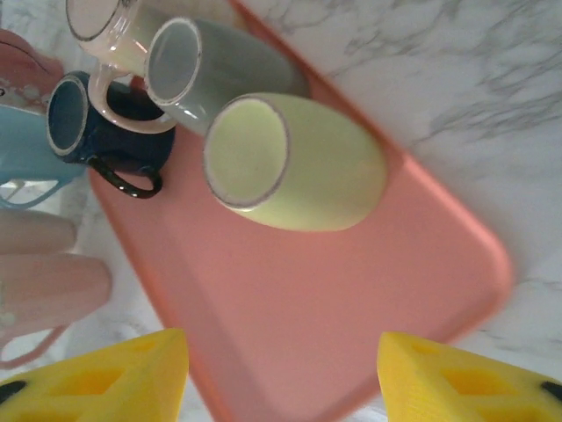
<question>Please provide the camera-relative position of the handle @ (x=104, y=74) as an (x, y, z) triple in cm, using the convention x right, y down, z forward.</question>
<answer>(-13.1, -10.3, 25.4)</answer>
